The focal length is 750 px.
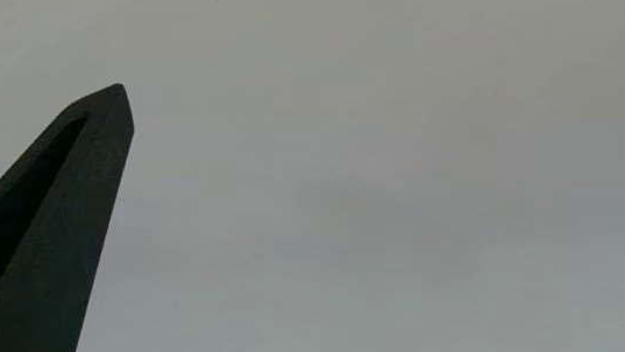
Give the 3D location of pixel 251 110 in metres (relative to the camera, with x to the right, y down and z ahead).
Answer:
(-0.037, -0.041, 0.462)

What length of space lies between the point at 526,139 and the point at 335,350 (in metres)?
0.18

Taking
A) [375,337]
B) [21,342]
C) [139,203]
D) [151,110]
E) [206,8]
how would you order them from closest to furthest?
[21,342] → [375,337] → [139,203] → [151,110] → [206,8]

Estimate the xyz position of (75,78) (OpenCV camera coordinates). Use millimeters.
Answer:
(-153, -63, 490)

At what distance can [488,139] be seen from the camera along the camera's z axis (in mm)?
436

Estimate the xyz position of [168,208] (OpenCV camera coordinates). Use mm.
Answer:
(-77, 17, 409)

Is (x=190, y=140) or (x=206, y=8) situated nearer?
(x=190, y=140)

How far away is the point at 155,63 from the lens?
19.55 inches

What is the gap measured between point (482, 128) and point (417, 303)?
0.13 metres

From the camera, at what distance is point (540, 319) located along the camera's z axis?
351 mm

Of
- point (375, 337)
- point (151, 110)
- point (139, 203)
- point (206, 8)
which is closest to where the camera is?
point (375, 337)

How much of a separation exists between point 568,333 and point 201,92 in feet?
0.85

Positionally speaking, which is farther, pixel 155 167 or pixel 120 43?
pixel 120 43

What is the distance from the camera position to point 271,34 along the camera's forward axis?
0.52 meters

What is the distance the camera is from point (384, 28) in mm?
515

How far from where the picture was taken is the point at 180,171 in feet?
1.40

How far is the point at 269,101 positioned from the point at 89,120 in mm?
355

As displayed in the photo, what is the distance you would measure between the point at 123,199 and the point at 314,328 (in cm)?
13.2

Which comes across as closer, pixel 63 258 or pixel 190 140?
pixel 63 258

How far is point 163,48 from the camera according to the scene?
0.51 metres

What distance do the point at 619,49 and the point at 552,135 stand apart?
0.348 ft

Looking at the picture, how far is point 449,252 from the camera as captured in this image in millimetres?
381

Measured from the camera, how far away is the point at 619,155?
0.42 metres
